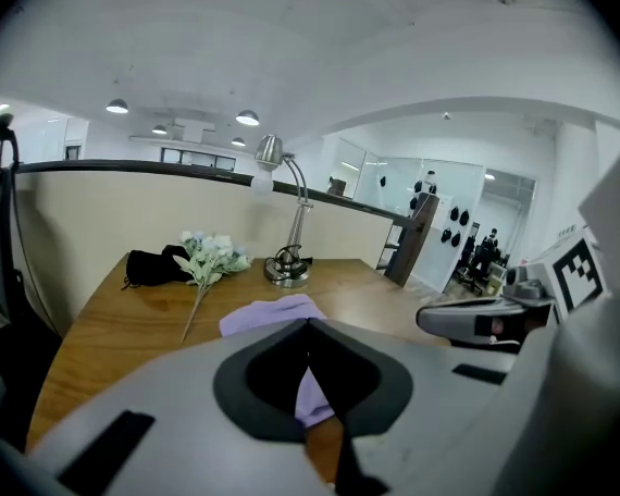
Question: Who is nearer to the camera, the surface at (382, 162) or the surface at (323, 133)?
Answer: The surface at (323, 133).

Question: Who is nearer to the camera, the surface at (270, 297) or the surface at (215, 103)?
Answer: The surface at (270, 297).

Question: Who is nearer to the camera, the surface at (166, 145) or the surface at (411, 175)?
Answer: The surface at (411, 175).

